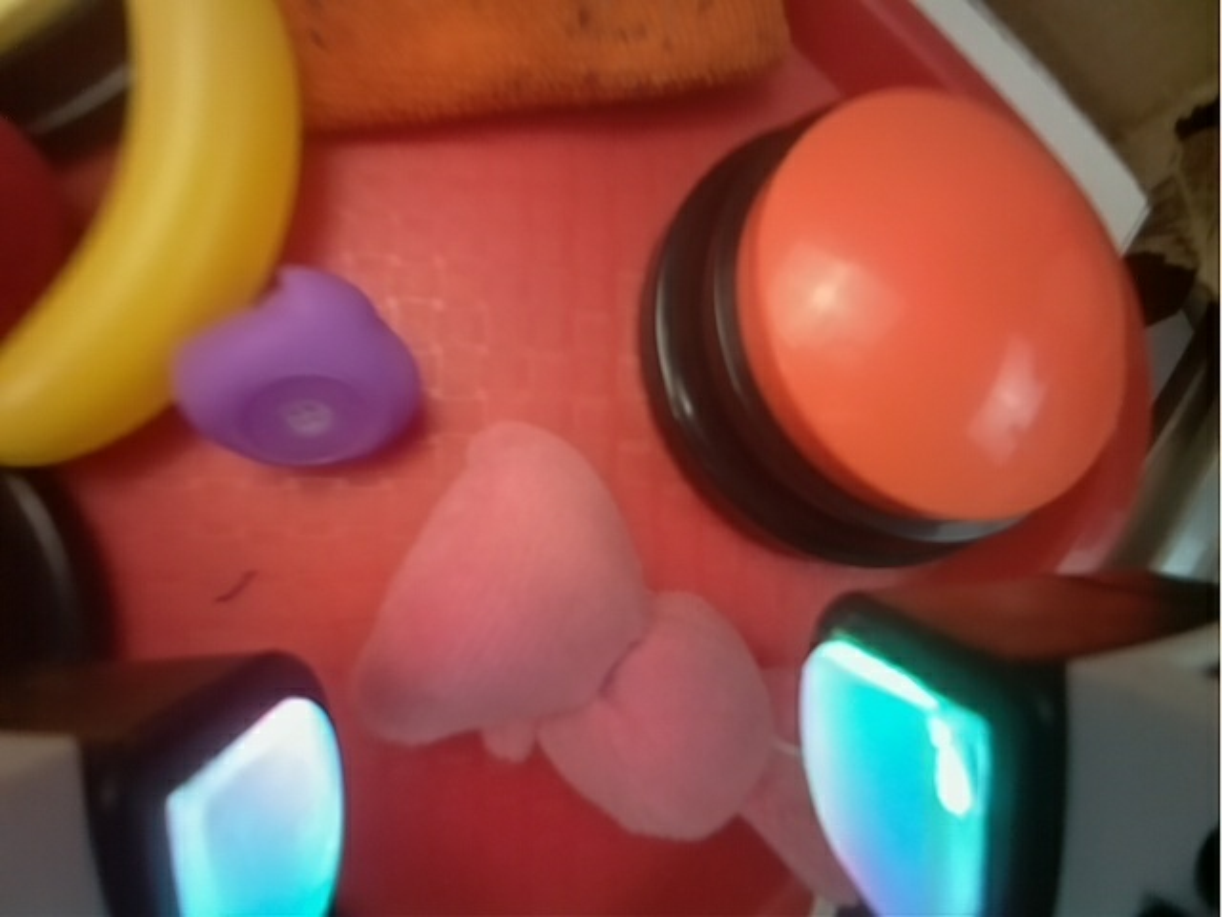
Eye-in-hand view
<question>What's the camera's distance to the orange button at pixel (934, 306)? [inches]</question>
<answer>Its depth is about 3.7 in.</answer>
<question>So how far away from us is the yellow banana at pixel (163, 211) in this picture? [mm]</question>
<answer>Roughly 86 mm from the viewpoint.</answer>
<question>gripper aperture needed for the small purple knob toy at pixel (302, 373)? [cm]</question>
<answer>About 3.0 cm across.</answer>
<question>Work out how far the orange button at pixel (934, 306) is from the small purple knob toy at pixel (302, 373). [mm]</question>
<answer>Close to 93 mm.</answer>
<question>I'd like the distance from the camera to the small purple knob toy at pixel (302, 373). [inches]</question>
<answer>3.4 in from the camera.</answer>
